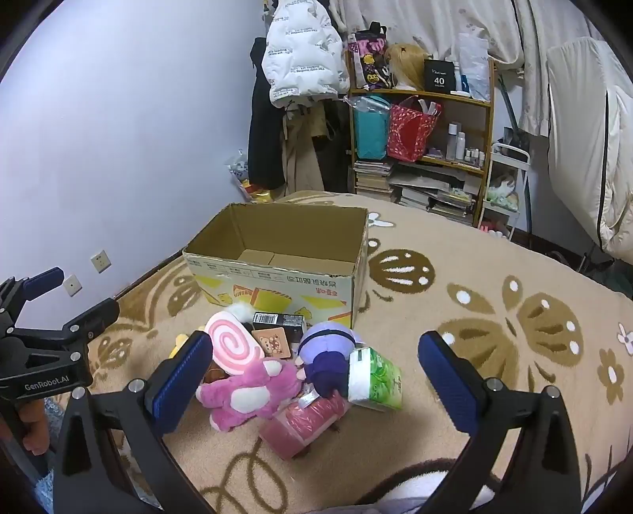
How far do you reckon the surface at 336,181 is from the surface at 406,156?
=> about 45.8cm
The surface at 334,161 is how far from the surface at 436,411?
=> about 128.2cm
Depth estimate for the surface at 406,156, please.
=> about 97.5cm
